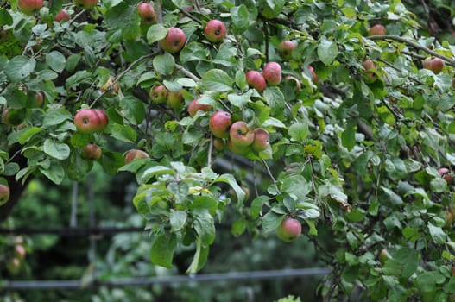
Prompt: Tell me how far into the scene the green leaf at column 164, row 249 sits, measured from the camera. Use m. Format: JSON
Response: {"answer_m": 2.293}

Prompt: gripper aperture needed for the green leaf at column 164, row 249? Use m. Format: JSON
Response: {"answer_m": 0.048}

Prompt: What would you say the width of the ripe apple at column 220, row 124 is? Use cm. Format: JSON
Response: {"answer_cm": 6.2}

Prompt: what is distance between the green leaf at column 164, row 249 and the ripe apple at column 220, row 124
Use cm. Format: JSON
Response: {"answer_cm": 32.1}

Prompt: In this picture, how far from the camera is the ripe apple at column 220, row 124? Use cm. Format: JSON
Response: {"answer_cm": 239.3}

